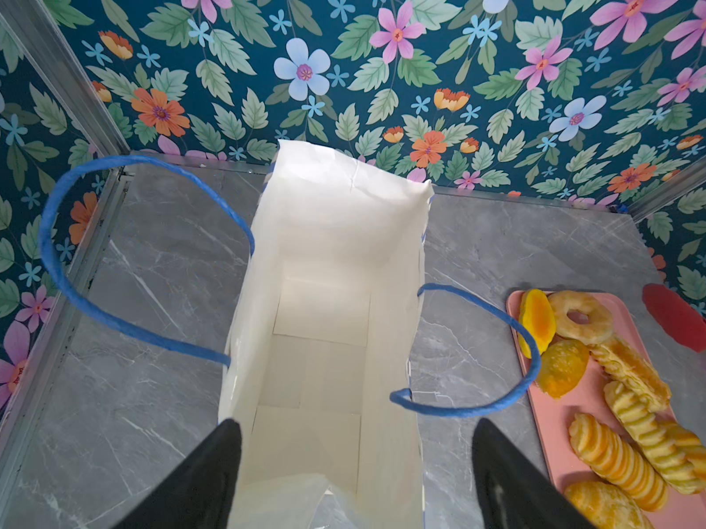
Give me the range from the camera to point (x=580, y=74).
1) 26.7 centimetres
2) 149.8 centimetres
3) 84.3 centimetres
4) 47.5 centimetres
Answer: 4)
Give an estimate of the distance between point (x=447, y=22) and point (x=342, y=144).
1) 42.7 centimetres
2) 25.2 centimetres
Answer: 2)
Compare point (x=190, y=509) with point (x=590, y=287): which one is closer to the camera?
1) point (x=590, y=287)
2) point (x=190, y=509)
Answer: 2)
As seen in the photo, which lies farther from the camera: point (x=628, y=359) or point (x=447, y=22)?
1) point (x=628, y=359)
2) point (x=447, y=22)
Answer: 1)
